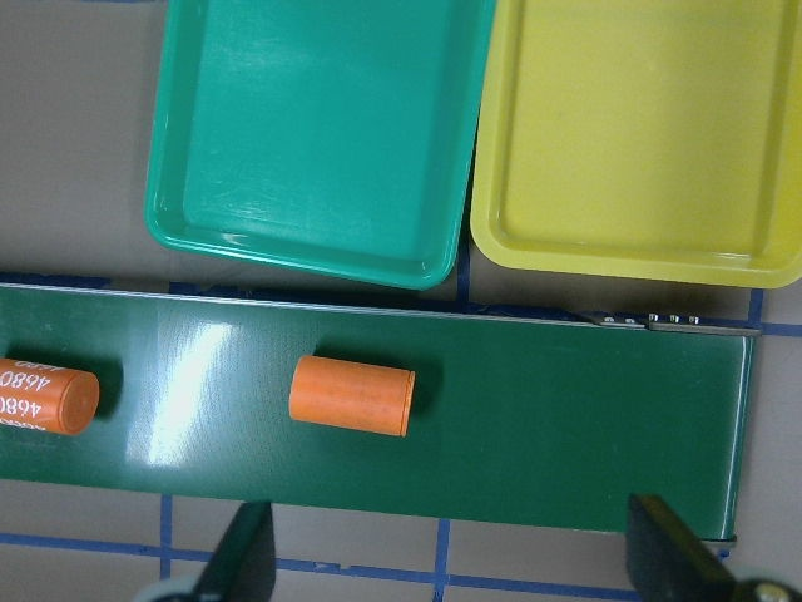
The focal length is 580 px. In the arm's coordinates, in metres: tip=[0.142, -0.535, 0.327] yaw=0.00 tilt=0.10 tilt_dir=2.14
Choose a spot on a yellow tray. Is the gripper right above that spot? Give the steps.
Yellow tray: at (639, 151)
Where the gripper would land: (442, 371)
Offset right in the picture ~ 0.160 m
Offset up in the picture ~ 0.163 m
Picture right, in the arm's axes = (cos(yaw), sin(yaw)) = (cos(0.00), sin(0.00)) = (1.000, 0.000)
Picture up, in the arm's axes = (-sin(yaw), cos(yaw)) = (0.000, 1.000)
Move = offset right * picture right + offset up * picture up = 0.160 * (1.000, 0.000) + 0.163 * (0.000, 1.000) = (0.160, 0.163) m
Target = tip + move = (0.142, -0.535) + (0.160, 0.163) = (0.302, -0.372) m
Length of the move = sqrt(0.160**2 + 0.163**2) = 0.228 m
Lined up (within 0.02 m)? 0.228 >= 0.02, so no
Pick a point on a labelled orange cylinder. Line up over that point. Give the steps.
Labelled orange cylinder: at (335, 391)
Where the gripper would land: (442, 371)
Offset right in the picture ~ -0.074 m
Offset up in the picture ~ -0.010 m
Picture right, in the arm's axes = (cos(yaw), sin(yaw)) = (cos(0.00), sin(0.00)) = (1.000, 0.000)
Picture up, in the arm's axes = (-sin(yaw), cos(yaw)) = (0.000, 1.000)
Move = offset right * picture right + offset up * picture up = -0.074 * (1.000, 0.000) + (-0.010) * (0.000, 1.000) = (-0.074, -0.010) m
Target = tip + move = (0.142, -0.535) + (-0.074, -0.010) = (0.068, -0.545) m
Length of the move = sqrt((-0.074)**2 + (-0.010)**2) = 0.075 m
Already lined up (within 0.02 m)? 0.075 >= 0.02, so no
